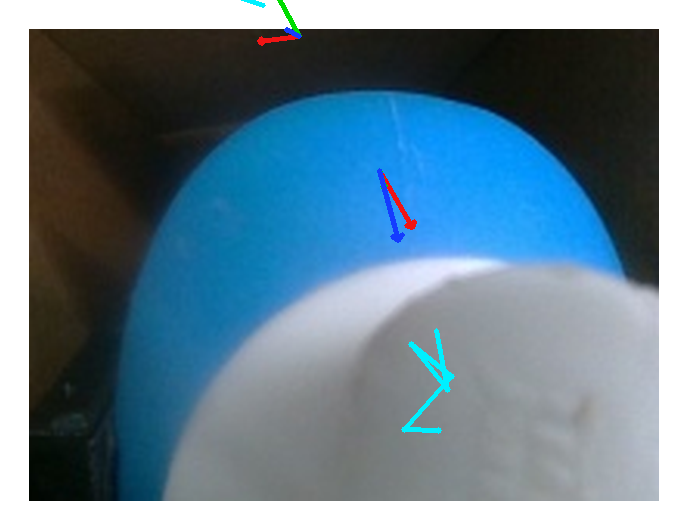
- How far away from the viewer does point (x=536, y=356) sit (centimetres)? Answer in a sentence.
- Point (x=536, y=356) has a depth from the camera of 6.0 centimetres.
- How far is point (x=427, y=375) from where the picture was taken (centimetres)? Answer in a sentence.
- Point (x=427, y=375) has a depth from the camera of 5.9 centimetres.
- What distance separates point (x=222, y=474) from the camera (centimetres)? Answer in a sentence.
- The z-distance from the camera to point (x=222, y=474) is 6.4 centimetres.
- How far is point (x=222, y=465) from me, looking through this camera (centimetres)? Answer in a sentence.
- Seen from the camera, point (x=222, y=465) lies at a depth of 6.4 centimetres.
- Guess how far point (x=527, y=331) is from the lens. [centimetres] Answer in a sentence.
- The depth of point (x=527, y=331) is 6.0 centimetres.
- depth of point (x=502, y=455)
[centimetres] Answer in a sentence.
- The depth at point (x=502, y=455) is 5.8 centimetres.
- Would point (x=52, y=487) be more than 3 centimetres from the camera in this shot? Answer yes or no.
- Yes.
